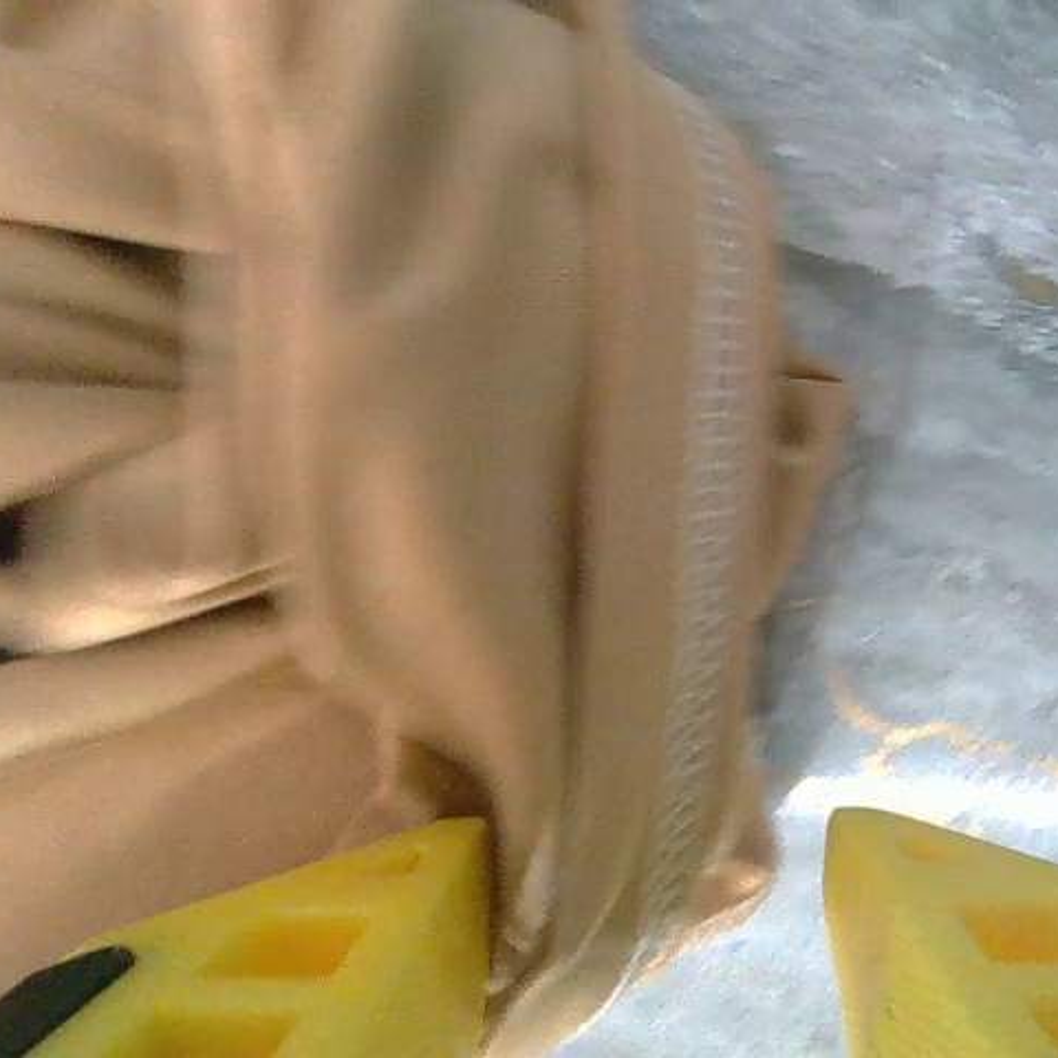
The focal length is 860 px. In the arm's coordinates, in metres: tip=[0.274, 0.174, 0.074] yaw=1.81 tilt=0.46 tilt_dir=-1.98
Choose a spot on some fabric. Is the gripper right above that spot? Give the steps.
Fabric: at (362, 309)
Where the gripper would land: (789, 674)
Gap right in the image ≈ -0.024 m
Gap up in the image ≈ 0.057 m
Image right, in the arm's axes = (cos(yaw), sin(yaw)) = (cos(1.81), sin(1.81)) = (-0.237, 0.972)
Image up, in the arm's axes = (-sin(yaw), cos(yaw)) = (-0.972, -0.237)
Move = gap right × image right + gap up × image up = -0.024 × (-0.237, 0.972) + 0.057 × (-0.972, -0.237) = (-0.050, -0.037) m
Goal = tip + move = (0.274, 0.174) + (-0.050, -0.037) = (0.224, 0.137) m
Distance to move = √((-0.050)² + (-0.037)²) = 0.062 m
Lined up (within 0.02 m)? 0.062 ≥ 0.02, so no
